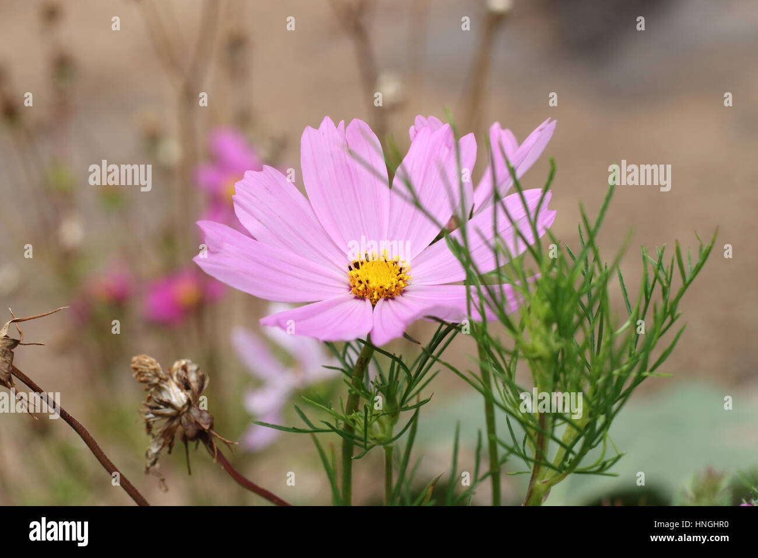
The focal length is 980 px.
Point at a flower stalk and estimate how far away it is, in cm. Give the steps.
Position in the image: (348, 412)
Edges: (343, 505), (368, 336)
Apparent span = sqrt((368 - 343)^2 + (505 - 336)^2) = 171 px
Actual span ≈ 3.4 cm
Depth = focal length * actual span / apparent span = 980 * 3.4 / 171 = 19.5 cm
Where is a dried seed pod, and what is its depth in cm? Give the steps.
Position in the image: (173, 406)
Edges: (154, 359), (188, 467)
Apparent span = sqrt((188 - 154)^2 + (467 - 359)^2) = 113 px
Actual span ≈ 2.4 cm
Depth = focal length * actual span / apparent span = 980 * 2.4 / 113 = 20.8 cm
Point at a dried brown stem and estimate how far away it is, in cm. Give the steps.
Position in the image: (85, 438)
Edges: (14, 365), (147, 505)
Apparent span = sqrt((147 - 14)^2 + (505 - 365)^2) = 193 px
Actual span ≈ 3.7 cm
Depth = focal length * actual span / apparent span = 980 * 3.7 / 193 = 18.8 cm
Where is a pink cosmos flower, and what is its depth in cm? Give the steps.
Position in the image: (361, 235)
Edges: (195, 260), (553, 211)
Apparent span = sqrt((553 - 195)^2 + (260 - 211)^2) = 361 px
Actual span ≈ 7.9 cm
Depth = focal length * actual span / apparent span = 980 * 7.9 / 361 = 21.4 cm
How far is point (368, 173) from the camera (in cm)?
21.6
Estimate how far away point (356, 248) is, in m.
0.224
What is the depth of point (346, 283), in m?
0.223
